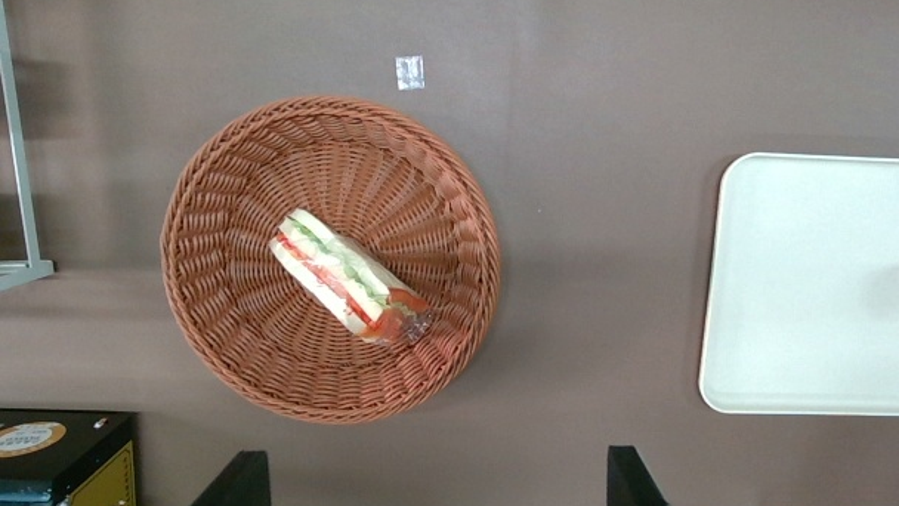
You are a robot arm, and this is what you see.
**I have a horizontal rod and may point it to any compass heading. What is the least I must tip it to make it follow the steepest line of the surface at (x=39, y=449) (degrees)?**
89 degrees

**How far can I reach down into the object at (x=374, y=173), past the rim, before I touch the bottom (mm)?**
45 mm

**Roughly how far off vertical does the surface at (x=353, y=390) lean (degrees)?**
31 degrees

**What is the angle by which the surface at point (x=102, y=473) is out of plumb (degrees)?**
2 degrees

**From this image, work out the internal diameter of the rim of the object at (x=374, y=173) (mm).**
274 mm

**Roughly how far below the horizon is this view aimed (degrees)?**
80 degrees

